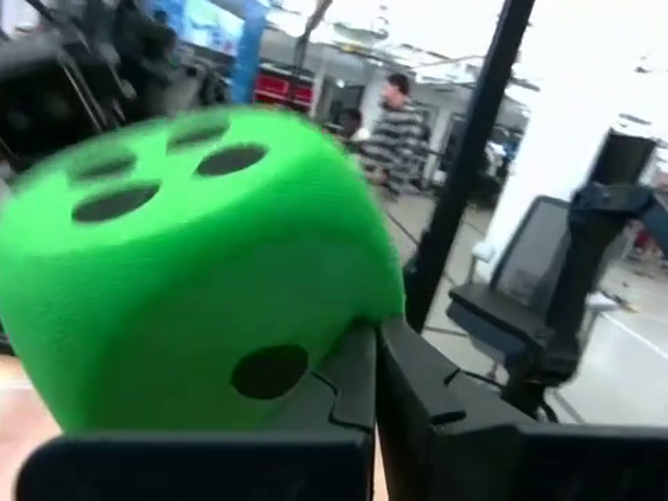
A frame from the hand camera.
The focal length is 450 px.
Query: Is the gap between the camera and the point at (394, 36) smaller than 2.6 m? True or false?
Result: False.
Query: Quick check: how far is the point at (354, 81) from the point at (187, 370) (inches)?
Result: Approximately 170.8 in.
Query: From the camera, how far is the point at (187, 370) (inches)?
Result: Approximately 3.7 in.
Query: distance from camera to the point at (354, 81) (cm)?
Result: Approximately 413.3 cm.
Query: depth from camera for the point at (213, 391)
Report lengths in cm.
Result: Approximately 9.8 cm.
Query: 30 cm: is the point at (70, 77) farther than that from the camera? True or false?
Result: False.
